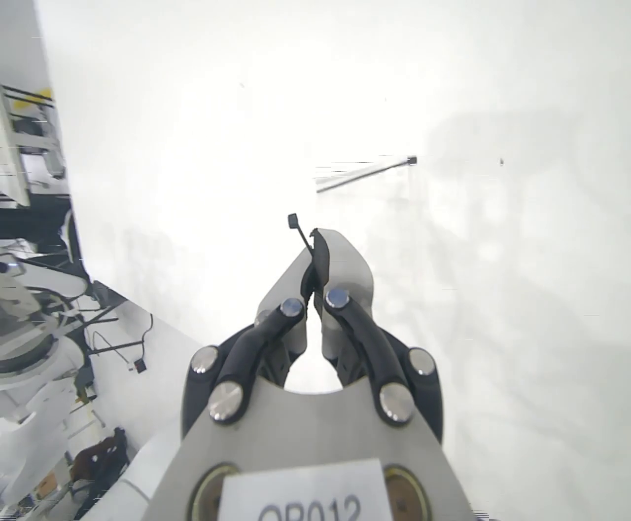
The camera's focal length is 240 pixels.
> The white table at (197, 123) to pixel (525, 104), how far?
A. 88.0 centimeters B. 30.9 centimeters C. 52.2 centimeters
B. 30.9 centimeters
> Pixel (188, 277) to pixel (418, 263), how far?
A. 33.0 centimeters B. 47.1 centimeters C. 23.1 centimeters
A. 33.0 centimeters
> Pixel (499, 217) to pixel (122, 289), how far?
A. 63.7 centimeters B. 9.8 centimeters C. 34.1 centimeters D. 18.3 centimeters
A. 63.7 centimeters
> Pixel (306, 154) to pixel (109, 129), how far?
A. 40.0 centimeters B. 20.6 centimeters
A. 40.0 centimeters
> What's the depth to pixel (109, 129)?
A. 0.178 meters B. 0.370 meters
B. 0.370 meters
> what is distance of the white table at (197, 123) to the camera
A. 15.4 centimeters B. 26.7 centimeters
B. 26.7 centimeters
